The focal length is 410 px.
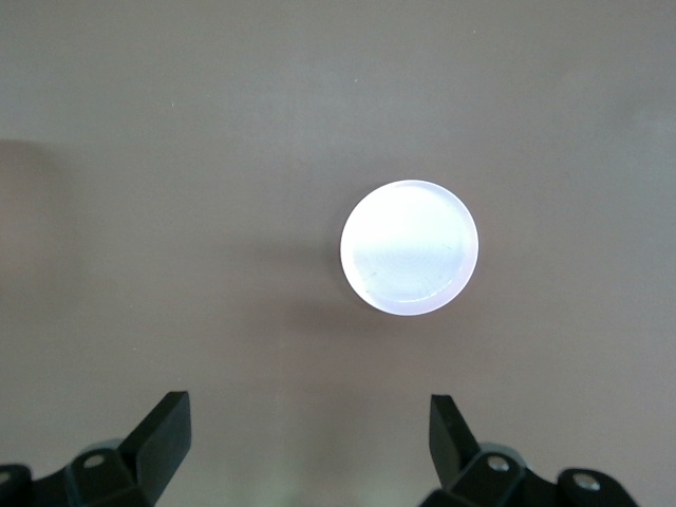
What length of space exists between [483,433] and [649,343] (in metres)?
0.277

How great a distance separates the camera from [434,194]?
0.543 meters

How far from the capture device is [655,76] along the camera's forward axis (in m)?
0.525

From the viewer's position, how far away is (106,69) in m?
0.522

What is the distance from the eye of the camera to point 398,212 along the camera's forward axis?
1.811 feet

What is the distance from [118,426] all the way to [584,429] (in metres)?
0.715

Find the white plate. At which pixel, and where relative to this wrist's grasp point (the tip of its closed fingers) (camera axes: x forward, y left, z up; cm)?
(409, 247), offset (39.8, -10.5, 7.0)

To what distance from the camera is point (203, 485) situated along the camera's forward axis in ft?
2.102

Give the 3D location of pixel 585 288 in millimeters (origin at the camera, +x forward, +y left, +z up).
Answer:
(579, -350, -48)

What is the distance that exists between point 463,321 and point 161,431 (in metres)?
0.521

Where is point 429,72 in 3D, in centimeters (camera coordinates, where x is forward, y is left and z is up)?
(52.4, -11.4, 23.6)

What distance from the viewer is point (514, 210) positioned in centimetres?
55.8

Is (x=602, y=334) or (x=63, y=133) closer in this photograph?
(x=63, y=133)

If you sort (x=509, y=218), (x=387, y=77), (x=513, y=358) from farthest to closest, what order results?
(x=513, y=358) → (x=509, y=218) → (x=387, y=77)

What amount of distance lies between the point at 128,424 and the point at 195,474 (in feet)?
0.432

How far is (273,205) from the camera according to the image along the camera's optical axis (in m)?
0.556

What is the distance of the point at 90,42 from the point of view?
0.515 meters

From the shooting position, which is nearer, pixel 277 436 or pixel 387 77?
pixel 387 77
